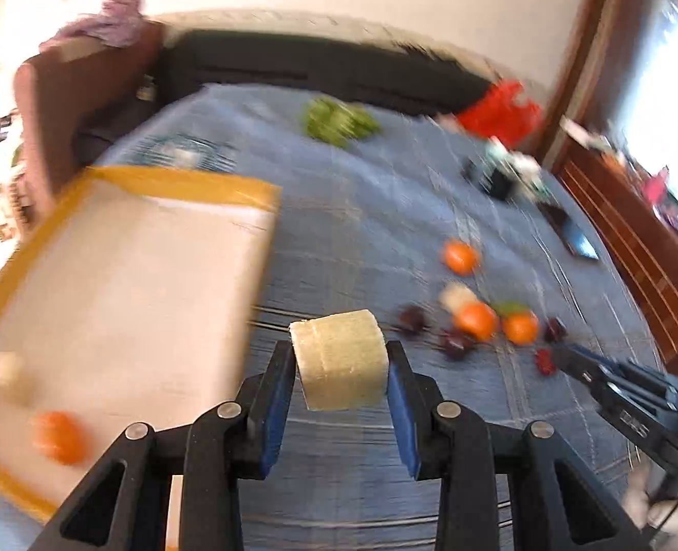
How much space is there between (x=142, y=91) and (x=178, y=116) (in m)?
1.180

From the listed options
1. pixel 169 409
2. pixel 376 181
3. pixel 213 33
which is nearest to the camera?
pixel 169 409

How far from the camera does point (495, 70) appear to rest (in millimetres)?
1354

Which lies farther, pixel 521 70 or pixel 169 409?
pixel 521 70

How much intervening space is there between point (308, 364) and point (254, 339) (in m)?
0.131

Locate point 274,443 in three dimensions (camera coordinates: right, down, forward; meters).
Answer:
(-0.017, 0.045, 0.075)

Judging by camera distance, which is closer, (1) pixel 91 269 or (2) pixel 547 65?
(1) pixel 91 269

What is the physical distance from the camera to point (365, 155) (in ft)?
1.564

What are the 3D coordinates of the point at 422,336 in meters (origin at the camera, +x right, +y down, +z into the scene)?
(0.071, 0.052, 0.257)

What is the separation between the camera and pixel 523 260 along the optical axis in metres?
0.341

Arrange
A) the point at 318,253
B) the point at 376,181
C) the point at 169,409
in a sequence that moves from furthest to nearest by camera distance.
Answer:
the point at 376,181 > the point at 318,253 > the point at 169,409

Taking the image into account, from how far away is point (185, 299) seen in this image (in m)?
0.231

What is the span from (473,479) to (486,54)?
1946 millimetres

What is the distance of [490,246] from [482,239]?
0.014m

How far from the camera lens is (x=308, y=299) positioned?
26.2 centimetres

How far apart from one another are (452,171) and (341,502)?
520 mm

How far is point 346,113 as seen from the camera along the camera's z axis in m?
0.517

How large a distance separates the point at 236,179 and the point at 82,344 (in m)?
0.212

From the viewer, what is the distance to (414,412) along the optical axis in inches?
3.08

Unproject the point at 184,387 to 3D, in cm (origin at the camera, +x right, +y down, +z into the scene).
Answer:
(-10.2, 7.5, 18.2)

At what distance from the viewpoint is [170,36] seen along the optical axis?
1.230 metres

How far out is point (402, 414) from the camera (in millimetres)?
82

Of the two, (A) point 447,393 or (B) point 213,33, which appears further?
(B) point 213,33
